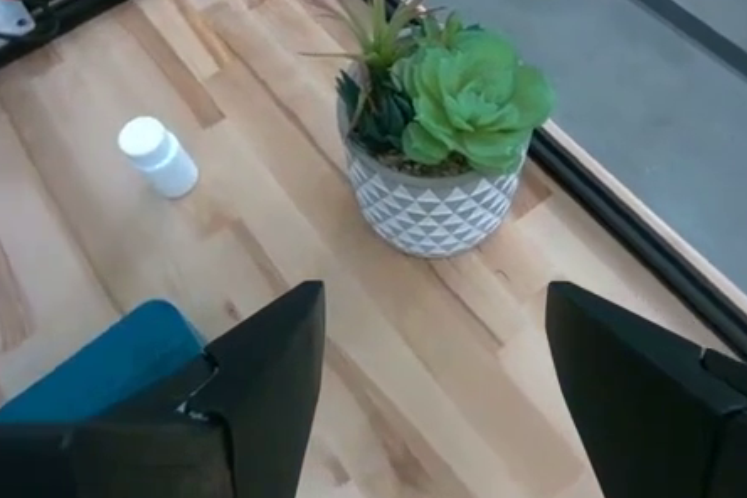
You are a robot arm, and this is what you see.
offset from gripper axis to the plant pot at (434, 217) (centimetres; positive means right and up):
2, -7
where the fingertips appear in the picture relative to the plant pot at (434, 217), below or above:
below
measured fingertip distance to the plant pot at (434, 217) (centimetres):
26
